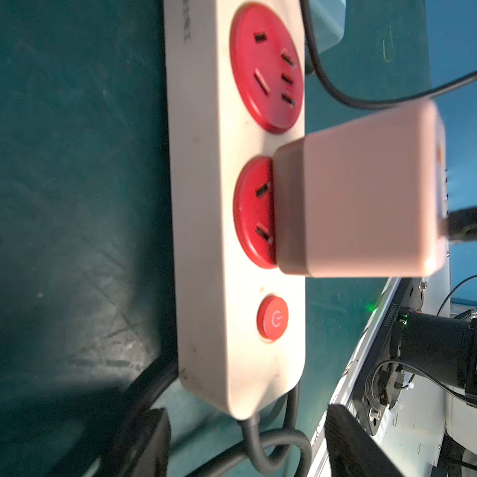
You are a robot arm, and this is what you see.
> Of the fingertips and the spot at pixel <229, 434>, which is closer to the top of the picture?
The fingertips.
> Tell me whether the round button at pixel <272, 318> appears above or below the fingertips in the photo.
Above.
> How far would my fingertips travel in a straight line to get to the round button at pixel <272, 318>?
3.0cm.
